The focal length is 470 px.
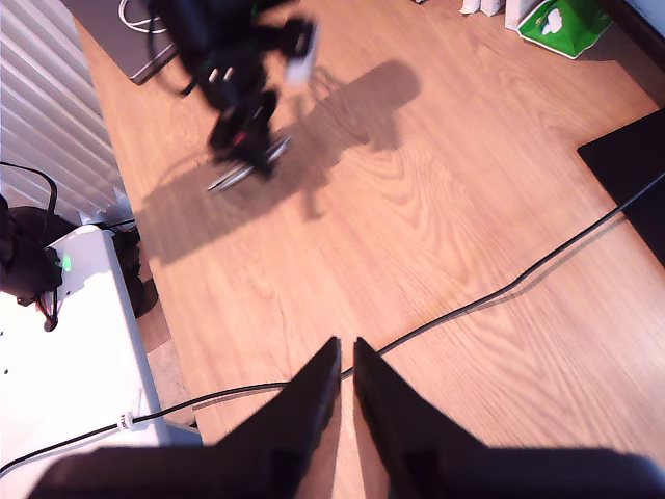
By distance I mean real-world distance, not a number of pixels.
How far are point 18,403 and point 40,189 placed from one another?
2.908ft

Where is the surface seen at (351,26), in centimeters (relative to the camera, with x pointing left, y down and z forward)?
(-1.6, -28.2, 60.0)

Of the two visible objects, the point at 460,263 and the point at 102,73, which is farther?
the point at 102,73

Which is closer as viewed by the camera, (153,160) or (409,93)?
(409,93)

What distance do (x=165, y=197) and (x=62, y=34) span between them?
0.653 m

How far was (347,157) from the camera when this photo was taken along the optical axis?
0.522 m

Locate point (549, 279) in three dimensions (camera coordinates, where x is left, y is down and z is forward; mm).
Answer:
(-182, 26, 411)

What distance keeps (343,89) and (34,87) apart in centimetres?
81.4

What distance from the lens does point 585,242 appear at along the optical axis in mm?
414

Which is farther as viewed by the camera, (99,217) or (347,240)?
(99,217)

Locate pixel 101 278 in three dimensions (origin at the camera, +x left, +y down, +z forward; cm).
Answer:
(27.5, 3.3, 55.0)

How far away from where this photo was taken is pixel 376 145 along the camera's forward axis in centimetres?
51.8

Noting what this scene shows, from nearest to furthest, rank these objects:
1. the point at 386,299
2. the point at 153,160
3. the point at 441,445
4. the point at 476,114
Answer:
the point at 441,445 → the point at 386,299 → the point at 476,114 → the point at 153,160

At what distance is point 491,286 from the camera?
42.2cm

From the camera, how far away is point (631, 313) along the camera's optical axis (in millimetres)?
383

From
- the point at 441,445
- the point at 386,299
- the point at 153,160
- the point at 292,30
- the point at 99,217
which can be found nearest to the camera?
the point at 441,445

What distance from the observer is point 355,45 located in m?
0.584

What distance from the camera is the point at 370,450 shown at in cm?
9.8

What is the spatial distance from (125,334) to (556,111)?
500 mm

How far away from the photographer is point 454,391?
39.6cm

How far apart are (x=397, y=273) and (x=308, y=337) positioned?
10.5 cm

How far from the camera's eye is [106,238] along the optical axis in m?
0.594

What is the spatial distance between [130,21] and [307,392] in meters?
0.779
